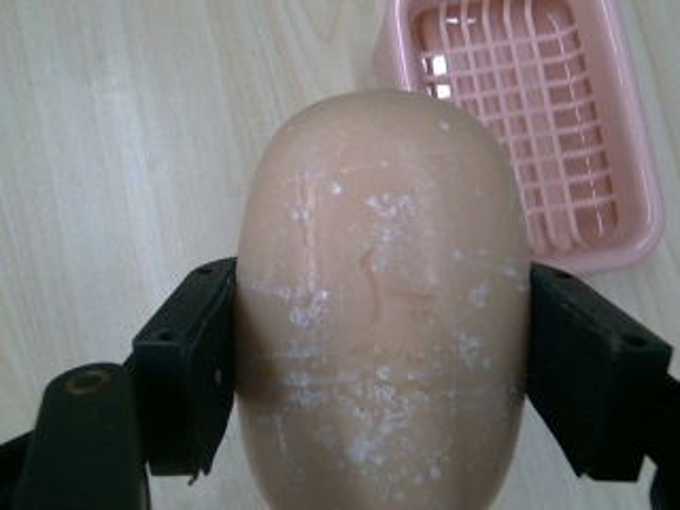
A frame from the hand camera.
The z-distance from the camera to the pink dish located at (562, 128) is 18.1 cm.
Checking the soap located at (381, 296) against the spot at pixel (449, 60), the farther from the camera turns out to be the spot at pixel (449, 60).
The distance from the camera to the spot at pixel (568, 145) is 18.0 cm.
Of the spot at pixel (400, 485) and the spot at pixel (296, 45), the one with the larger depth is the spot at pixel (296, 45).
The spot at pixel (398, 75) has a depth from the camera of 16.7 cm.
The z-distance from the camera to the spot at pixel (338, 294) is 7.1 cm.
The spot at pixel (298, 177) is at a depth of 7.4 cm.
